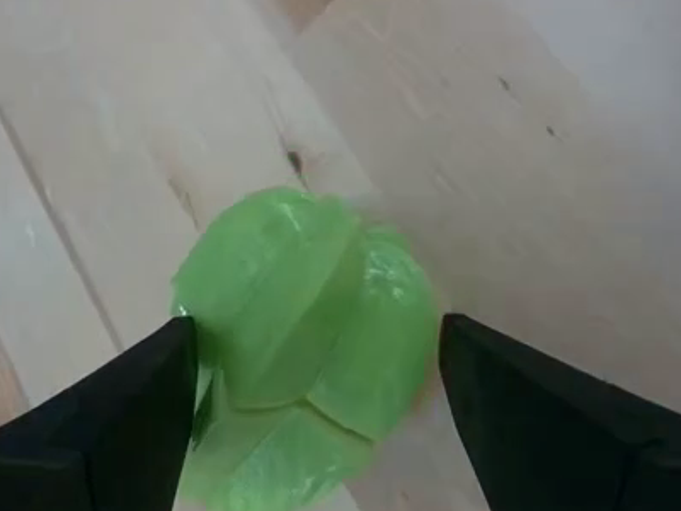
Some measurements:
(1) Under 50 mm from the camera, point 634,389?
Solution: no
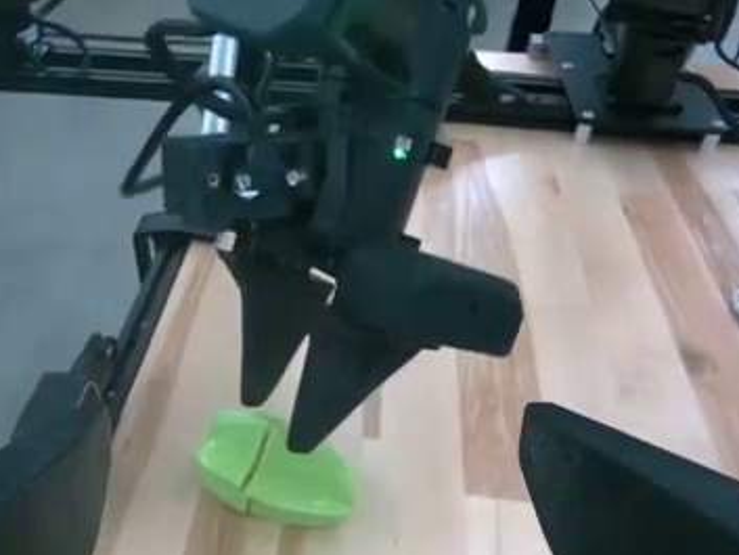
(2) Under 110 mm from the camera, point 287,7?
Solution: no
